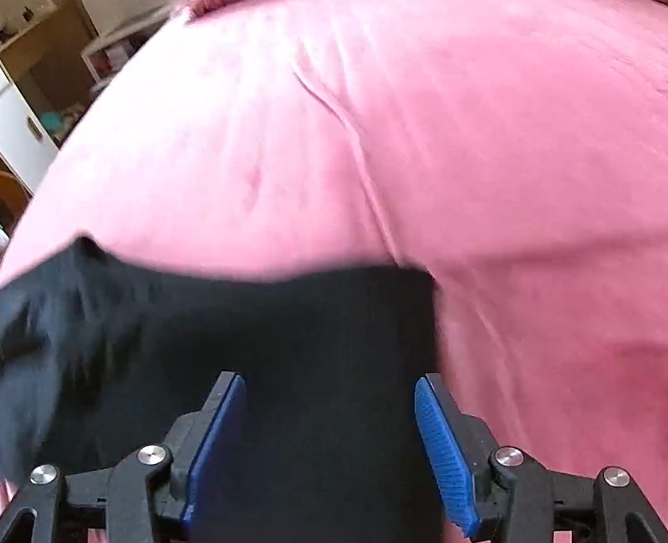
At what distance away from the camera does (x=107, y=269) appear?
11.30 inches

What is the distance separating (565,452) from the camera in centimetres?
17.6

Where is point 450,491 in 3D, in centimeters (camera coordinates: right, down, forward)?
(2.8, 5.3, 7.9)

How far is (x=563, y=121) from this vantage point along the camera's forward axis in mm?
320

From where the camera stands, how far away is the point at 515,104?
0.34 meters

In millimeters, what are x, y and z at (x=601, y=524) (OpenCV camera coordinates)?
(54, 50, 50)

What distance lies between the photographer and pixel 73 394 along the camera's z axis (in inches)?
9.13

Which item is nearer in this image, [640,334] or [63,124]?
[640,334]

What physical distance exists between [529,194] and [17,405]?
471 millimetres

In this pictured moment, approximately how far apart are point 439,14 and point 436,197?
0.47m

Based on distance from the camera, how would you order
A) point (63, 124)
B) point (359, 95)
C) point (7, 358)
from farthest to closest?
point (63, 124) → point (359, 95) → point (7, 358)

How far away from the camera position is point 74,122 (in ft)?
4.95

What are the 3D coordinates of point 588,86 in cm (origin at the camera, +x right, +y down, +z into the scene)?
(31.4, -22.8, 35.4)

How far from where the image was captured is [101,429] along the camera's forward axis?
0.699 ft

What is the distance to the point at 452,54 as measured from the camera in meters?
0.43

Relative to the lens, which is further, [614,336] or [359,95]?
[359,95]

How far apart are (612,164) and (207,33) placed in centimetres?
79.6

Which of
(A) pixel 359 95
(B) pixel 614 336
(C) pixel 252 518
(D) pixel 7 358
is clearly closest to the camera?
(C) pixel 252 518

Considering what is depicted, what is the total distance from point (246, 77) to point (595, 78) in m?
0.48

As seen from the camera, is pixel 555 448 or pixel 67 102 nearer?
pixel 555 448

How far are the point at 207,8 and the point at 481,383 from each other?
1.10 metres

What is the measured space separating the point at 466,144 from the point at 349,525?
1.009 feet

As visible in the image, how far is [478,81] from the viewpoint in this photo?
0.38 meters
